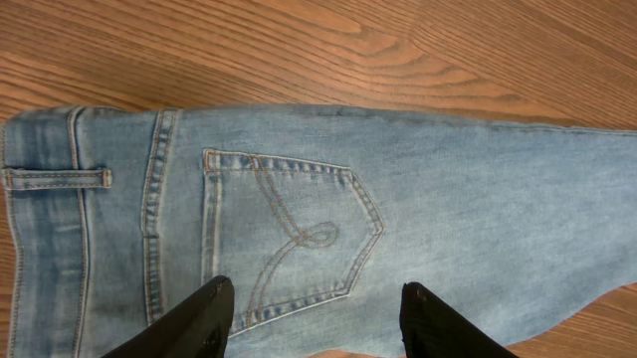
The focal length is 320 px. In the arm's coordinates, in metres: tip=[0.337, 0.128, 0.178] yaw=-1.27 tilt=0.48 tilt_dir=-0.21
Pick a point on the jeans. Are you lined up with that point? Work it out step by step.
Jeans: pixel (328, 203)
Spot straight below the gripper: (267, 214)
Offset right in the picture ≈ 0.053 m
Offset up in the picture ≈ 0.006 m
Picture right, in the arm's axes = (cos(yaw), sin(yaw)) = (cos(-1.27), sin(-1.27)) = (0.296, -0.955)
Picture up, in the arm's axes = (-sin(yaw), cos(yaw)) = (0.955, 0.296)
Move = offset right * picture right + offset up * picture up = 0.053 * (0.296, -0.955) + 0.006 * (0.955, 0.296) = (0.021, -0.049) m
Goal = tip + move = (0.337, 0.128) + (0.021, -0.049) = (0.358, 0.079) m
Distance to move = sqrt(0.021^2 + (-0.049)^2) = 0.053 m
Lined up (within 0.02 m)? 0.053 >= 0.02, so no
